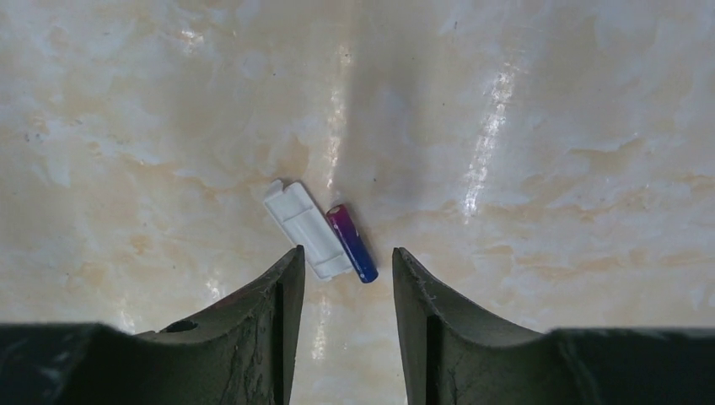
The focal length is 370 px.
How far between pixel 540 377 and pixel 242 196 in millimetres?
172

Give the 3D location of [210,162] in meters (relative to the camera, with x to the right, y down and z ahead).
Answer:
(-0.074, -0.021, 0.183)

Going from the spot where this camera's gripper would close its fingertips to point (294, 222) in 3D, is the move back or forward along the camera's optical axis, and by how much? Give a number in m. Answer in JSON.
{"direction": "forward", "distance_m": 0.041}

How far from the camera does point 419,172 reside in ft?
0.56

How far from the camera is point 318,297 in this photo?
211 millimetres

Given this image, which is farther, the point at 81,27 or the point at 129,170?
the point at 129,170

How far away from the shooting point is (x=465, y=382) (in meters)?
0.05

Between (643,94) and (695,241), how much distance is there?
78 millimetres

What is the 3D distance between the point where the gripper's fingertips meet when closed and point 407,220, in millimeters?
46

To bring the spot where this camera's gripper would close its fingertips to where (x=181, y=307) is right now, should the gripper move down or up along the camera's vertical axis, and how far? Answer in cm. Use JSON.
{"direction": "down", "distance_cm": 4.4}

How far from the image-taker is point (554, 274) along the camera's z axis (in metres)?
0.18

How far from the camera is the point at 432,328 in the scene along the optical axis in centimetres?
7.4

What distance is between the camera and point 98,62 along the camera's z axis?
0.17 metres

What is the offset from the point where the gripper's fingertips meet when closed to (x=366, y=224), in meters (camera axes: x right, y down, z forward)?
(0.008, -0.011, 0.037)

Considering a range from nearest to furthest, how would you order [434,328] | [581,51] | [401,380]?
[434,328], [581,51], [401,380]

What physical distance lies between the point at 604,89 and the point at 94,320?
32.2 centimetres

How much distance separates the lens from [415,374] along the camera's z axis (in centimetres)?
9.1

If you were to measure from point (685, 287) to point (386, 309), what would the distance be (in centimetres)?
15.0

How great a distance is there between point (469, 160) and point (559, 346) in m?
0.14

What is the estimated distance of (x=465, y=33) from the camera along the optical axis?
14.3 cm

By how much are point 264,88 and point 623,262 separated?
0.625 ft

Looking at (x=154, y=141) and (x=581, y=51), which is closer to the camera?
(x=581, y=51)

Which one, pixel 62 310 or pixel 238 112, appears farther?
pixel 62 310

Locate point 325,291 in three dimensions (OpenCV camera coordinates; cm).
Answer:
(-1.8, 4.9, 20.8)

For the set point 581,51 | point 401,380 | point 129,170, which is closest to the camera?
point 581,51

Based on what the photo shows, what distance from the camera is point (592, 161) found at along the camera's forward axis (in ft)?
0.52

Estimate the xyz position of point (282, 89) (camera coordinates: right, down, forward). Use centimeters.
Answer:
(-3.4, -5.2, 16.2)
